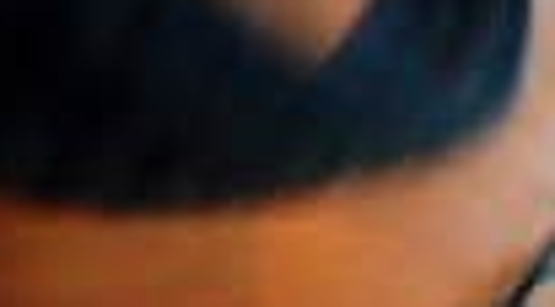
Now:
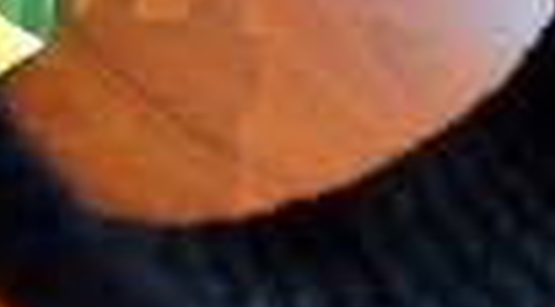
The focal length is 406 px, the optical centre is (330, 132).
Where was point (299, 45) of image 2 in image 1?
out of view
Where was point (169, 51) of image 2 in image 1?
out of view
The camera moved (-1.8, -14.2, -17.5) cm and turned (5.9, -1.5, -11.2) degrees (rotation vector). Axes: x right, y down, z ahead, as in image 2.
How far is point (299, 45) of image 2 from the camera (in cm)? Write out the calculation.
In image 1: out of view, so can't triangulate
Estimated depth ~ 23.0 cm
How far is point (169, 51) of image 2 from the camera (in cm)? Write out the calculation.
In image 1: out of view, so can't triangulate
Estimated depth ~ 19.9 cm
